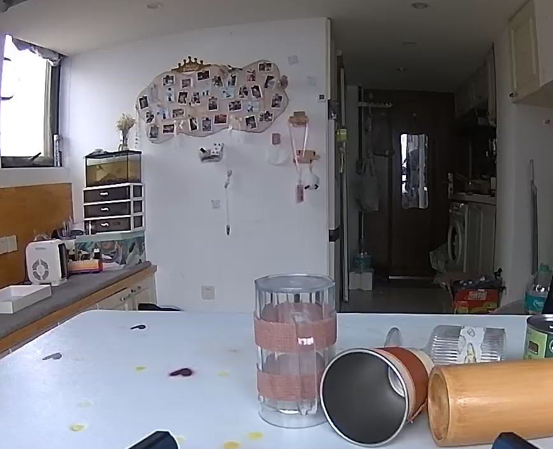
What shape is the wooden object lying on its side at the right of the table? A cylinder
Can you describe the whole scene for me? Several cups and containers stand or lie on a pale table with a few coloured stains. Behind it is a white wall with a cluster of small photos, a window and a counter on the left, and a dim passage leading to a dark door on the right.
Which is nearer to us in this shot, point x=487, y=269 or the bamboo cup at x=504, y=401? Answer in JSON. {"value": "bamboo cup at x=504, y=401"}
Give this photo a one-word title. Tabletop
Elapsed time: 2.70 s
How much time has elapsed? The elapsed time is 2.70 s.
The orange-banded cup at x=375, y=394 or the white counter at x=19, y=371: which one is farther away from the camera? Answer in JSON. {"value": "white counter"}
